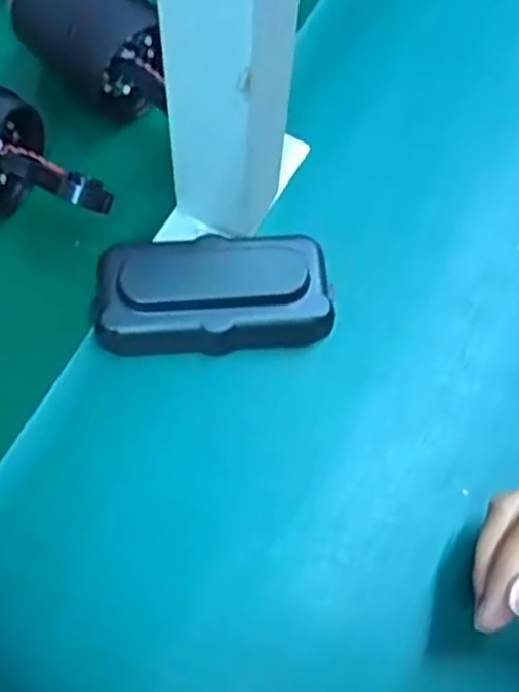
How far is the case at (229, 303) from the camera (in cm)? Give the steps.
Endpoints: (93, 302), (332, 297)
Real size ≈ 11.0 cm
Size in pixels = √((332 − 93)² + (302 − 297)²) = 239 px
Focal length ≈ 760 px
Distance = focal length × real size ÷ size in pixels = 760 × 11.0 ÷ 239 = 35.0 cm
